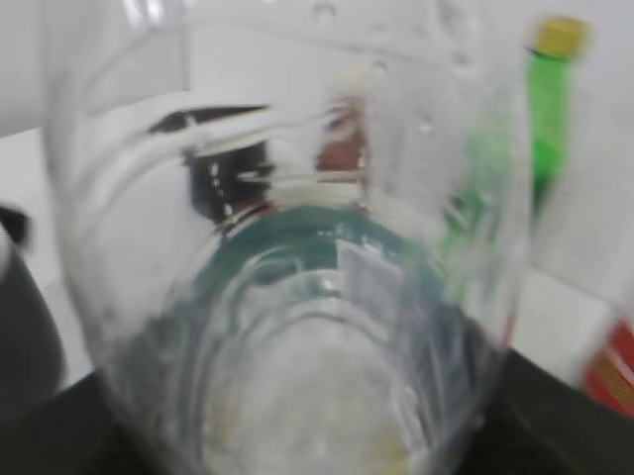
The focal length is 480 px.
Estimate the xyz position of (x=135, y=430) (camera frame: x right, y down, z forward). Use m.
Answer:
(-0.024, 0.028, 0.065)

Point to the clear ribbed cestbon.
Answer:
[298,278]

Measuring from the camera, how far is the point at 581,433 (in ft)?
0.20

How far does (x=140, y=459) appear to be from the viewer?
6.5cm

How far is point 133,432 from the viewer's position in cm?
6.5

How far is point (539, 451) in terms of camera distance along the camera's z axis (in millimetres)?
58

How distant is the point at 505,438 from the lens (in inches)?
2.48

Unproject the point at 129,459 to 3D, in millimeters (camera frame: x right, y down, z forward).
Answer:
(-24, 30, 62)

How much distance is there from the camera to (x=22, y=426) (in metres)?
0.07

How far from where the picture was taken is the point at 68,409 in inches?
2.76

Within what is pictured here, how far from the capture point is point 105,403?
0.07 meters
